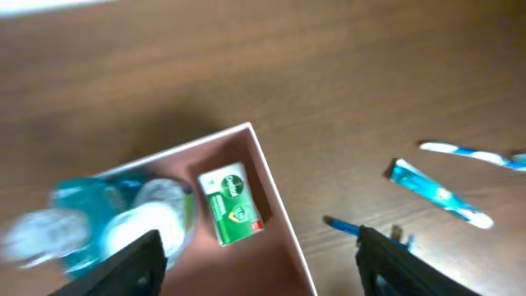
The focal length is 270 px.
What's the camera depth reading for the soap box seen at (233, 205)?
Estimated at 12.5in.
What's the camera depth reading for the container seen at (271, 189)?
Estimated at 10.9in.
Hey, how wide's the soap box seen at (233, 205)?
Close to 2.0in.
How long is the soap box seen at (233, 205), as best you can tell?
Roughly 3.5in.
